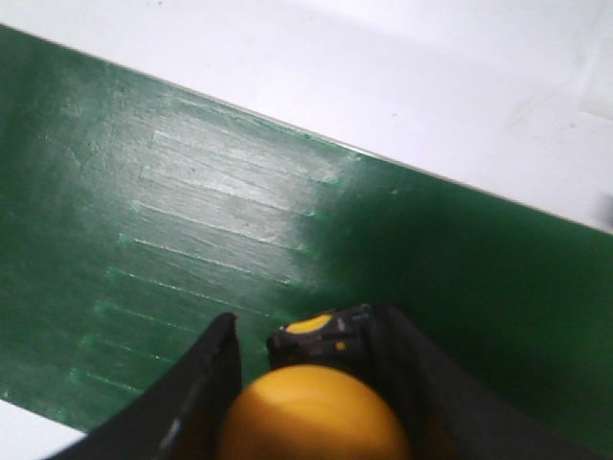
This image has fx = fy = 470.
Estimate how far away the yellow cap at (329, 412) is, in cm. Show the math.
Physical span ≈ 3.1 cm
Edges: (228, 412), (392, 412)
Apparent span = 392 - 228 = 164 px
Depth = focal length × physical span / apparent span = 470 × 3.1 / 164 = 8.9 cm
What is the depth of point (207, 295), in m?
0.191
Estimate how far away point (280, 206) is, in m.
0.189
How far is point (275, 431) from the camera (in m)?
0.083
